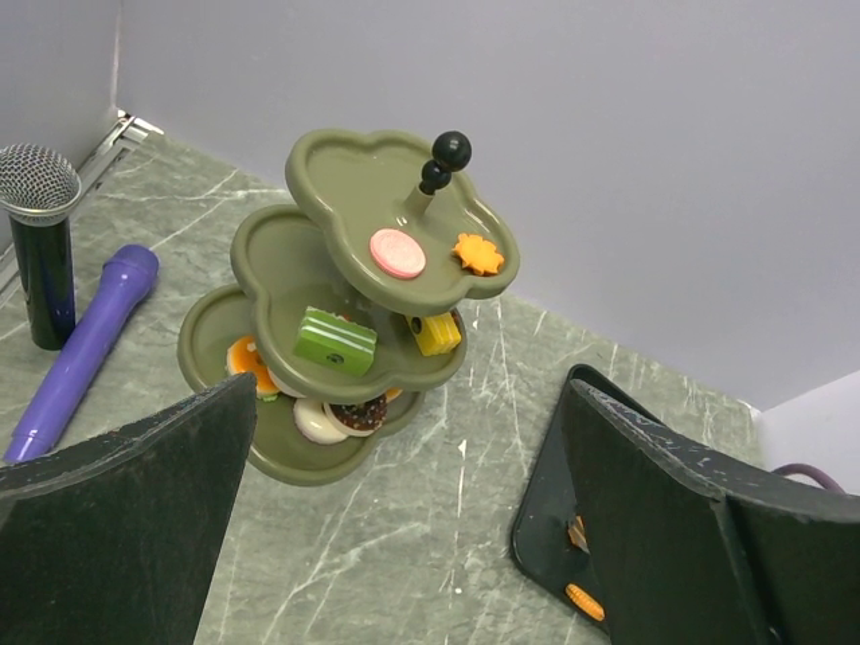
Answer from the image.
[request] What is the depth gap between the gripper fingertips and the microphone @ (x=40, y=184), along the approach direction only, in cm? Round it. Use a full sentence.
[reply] To be level with the microphone @ (x=40, y=184), the gripper must still advance 21 cm.
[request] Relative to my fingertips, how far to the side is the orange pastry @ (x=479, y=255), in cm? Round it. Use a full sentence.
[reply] The TCP must translate sideways to align with the orange pastry @ (x=479, y=255), by 4 cm right.
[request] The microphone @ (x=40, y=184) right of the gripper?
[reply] No
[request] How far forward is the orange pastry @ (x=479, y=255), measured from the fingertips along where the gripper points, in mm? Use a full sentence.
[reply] For the fingertips to be even with the orange pastry @ (x=479, y=255), the arm must advance 234 mm.
